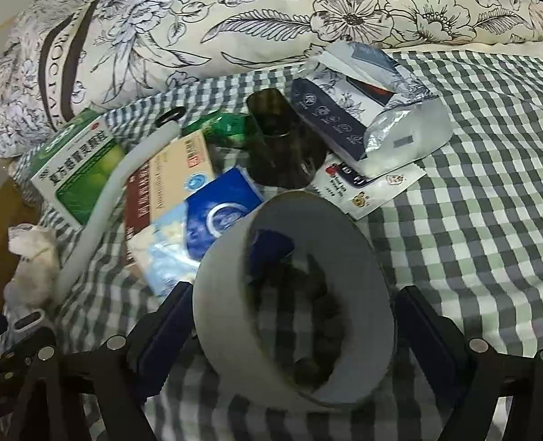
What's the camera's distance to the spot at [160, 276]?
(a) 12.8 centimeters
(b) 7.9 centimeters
a
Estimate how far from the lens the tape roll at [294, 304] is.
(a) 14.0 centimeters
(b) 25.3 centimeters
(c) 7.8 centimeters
a
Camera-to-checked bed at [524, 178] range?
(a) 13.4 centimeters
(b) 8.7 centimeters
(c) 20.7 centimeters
a
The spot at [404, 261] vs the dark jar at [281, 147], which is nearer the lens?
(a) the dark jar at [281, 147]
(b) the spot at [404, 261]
b
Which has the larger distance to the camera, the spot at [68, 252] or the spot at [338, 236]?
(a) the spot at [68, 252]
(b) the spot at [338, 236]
a
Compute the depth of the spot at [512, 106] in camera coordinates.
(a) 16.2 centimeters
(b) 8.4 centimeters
a
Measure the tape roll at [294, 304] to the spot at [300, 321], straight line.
1.0 centimeters
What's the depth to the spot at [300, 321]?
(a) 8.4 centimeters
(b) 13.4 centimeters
b
